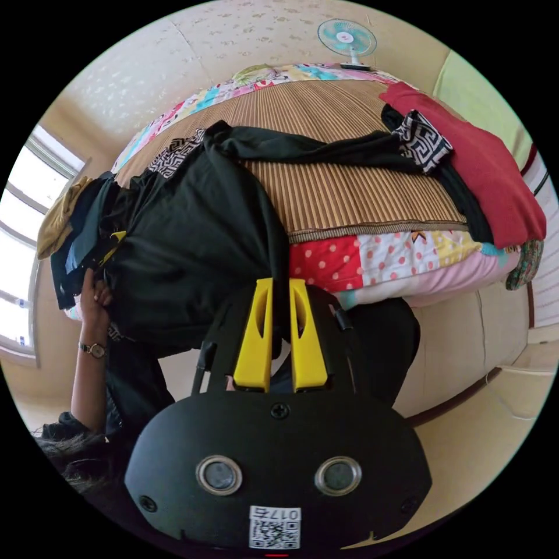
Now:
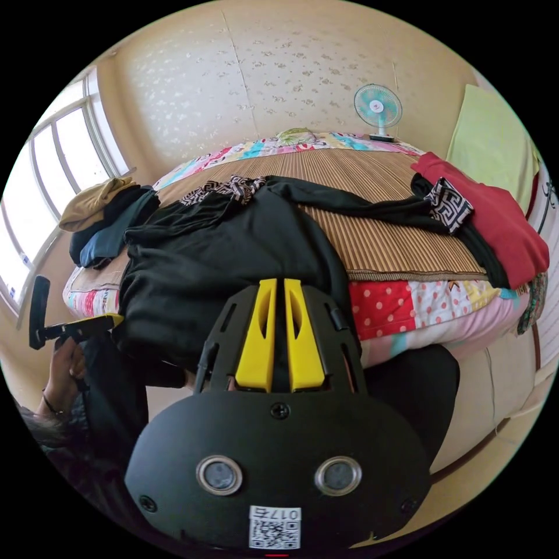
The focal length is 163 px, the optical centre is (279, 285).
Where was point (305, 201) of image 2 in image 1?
[251, 157]
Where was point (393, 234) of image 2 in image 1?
[349, 180]
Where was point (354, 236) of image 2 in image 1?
[301, 189]
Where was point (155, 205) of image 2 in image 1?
[116, 192]
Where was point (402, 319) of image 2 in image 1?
[348, 277]
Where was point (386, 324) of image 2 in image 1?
[331, 282]
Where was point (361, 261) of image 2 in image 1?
[304, 219]
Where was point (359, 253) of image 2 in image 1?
[303, 209]
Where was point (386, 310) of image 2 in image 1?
[330, 269]
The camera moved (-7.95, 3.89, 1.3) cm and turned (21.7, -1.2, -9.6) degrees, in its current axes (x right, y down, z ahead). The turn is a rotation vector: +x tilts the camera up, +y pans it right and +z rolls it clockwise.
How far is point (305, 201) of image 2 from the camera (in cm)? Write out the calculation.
Match in image 1: (251, 157)
Lens distortion: too large to triangulate
Estimated depth ≈ 35.2 cm
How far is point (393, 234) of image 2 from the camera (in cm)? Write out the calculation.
Match in image 1: (349, 180)
Lens distortion: too large to triangulate
Estimated depth ≈ 27.4 cm
